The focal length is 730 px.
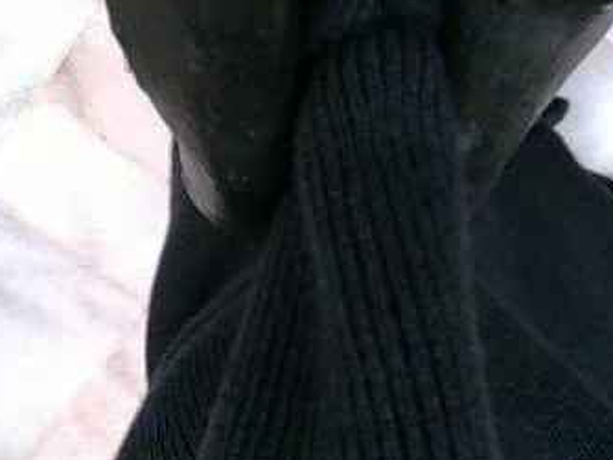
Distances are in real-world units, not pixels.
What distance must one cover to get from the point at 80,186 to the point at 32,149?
0.212 ft

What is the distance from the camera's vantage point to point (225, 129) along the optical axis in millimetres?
64

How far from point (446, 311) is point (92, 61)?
0.781 meters

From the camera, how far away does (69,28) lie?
30.40 inches

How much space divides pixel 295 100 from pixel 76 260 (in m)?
0.821

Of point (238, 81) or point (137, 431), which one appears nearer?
point (238, 81)

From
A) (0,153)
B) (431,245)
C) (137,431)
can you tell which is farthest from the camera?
(0,153)

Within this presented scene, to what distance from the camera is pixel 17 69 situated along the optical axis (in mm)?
788

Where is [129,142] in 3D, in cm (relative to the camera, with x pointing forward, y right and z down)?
(79.7, -19.0, -9.4)

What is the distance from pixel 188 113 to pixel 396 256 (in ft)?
0.071

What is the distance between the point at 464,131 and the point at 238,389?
0.030 m

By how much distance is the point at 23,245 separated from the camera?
2.751 ft

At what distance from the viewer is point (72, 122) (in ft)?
2.613

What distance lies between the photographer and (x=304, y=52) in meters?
0.060

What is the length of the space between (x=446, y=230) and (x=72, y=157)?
31.50 inches

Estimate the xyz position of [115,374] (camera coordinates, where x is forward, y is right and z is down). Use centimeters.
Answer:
(87.5, -23.2, 17.5)

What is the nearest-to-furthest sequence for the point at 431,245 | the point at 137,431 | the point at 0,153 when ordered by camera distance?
the point at 431,245
the point at 137,431
the point at 0,153

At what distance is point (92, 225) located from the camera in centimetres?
82.5

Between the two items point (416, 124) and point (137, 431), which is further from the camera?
point (137, 431)

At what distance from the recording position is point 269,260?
6.1 centimetres

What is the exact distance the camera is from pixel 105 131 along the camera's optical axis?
0.796 m

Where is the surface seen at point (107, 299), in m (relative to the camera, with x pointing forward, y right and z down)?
(0.849, -0.231, 0.080)
